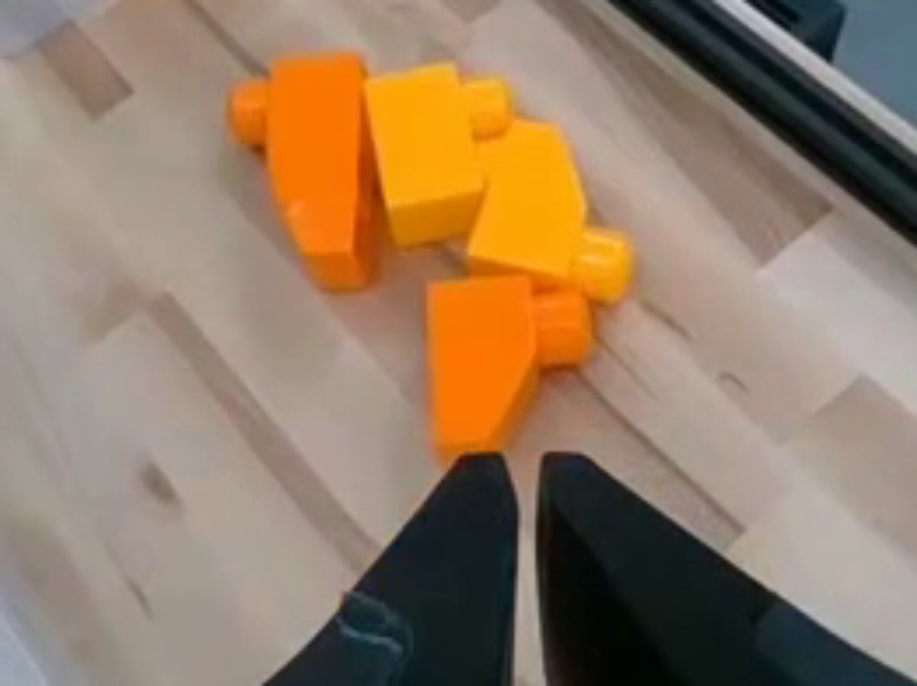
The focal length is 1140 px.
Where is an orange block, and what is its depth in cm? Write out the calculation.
Location: (505, 330)
Endpoints: (511, 278), (511, 432)
Span in the image = 432 - 278 = 154 px
Physical span ≈ 5.5 cm
Distance = focal length * physical span / span in the image = 1140 * 5.5 / 154 = 40.7 cm
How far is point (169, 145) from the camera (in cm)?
49.6
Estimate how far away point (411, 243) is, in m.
0.45
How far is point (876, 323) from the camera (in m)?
0.42
